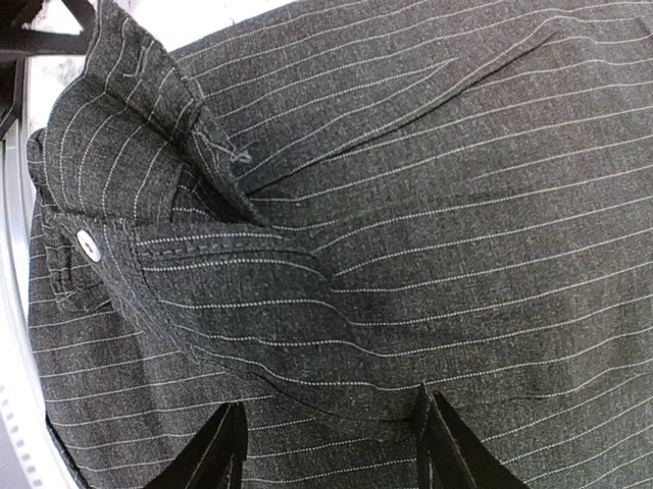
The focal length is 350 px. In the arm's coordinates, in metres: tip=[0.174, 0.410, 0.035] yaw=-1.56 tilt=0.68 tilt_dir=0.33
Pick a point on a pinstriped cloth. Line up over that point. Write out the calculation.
Pinstriped cloth: pixel (343, 203)
Going straight down, the gripper lands at: (330, 408)
Offset right in the picture ≈ 0.004 m
Offset up in the picture ≈ 0.069 m
Picture right, in the arm's axes = (cos(yaw), sin(yaw)) = (cos(-1.56), sin(-1.56)) = (0.011, -1.000)
Picture up, in the arm's axes = (-sin(yaw), cos(yaw)) = (1.000, 0.011)
Move = offset right × picture right + offset up × picture up = 0.004 × (0.011, -1.000) + 0.069 × (1.000, 0.011) = (0.069, -0.003) m
Goal = tip + move = (0.174, 0.410) + (0.069, -0.003) = (0.243, 0.407) m
Distance to move = √(0.069² + (-0.003)²) = 0.069 m
Already lined up (within 0.02 m)? 0.069 ≥ 0.02, so no
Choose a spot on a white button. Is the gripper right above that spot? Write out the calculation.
White button: pixel (87, 243)
Going straight down, the gripper lands at: (330, 408)
Offset right in the picture ≈ -0.068 m
Offset up in the picture ≈ 0.051 m
Picture right, in the arm's axes = (cos(yaw), sin(yaw)) = (cos(-1.56), sin(-1.56)) = (0.011, -1.000)
Picture up, in the arm's axes = (-sin(yaw), cos(yaw)) = (1.000, 0.011)
Move = offset right × picture right + offset up × picture up = -0.068 × (0.011, -1.000) + 0.051 × (1.000, 0.011) = (0.050, 0.069) m
Goal = tip + move = (0.174, 0.410) + (0.050, 0.069) = (0.224, 0.479) m
Distance to move = √(0.050² + 0.069²) = 0.085 m
Lined up (within 0.02 m)? 0.085 ≥ 0.02, so no
